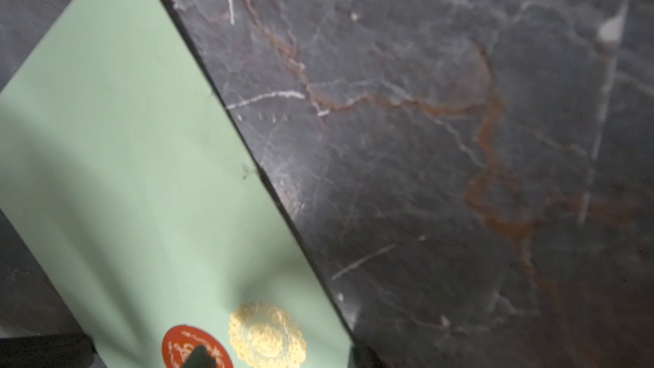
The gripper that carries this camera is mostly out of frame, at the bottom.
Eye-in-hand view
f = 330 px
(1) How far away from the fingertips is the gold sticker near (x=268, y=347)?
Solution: The distance separating the gold sticker near (x=268, y=347) from the fingertips is 1.1 centimetres.
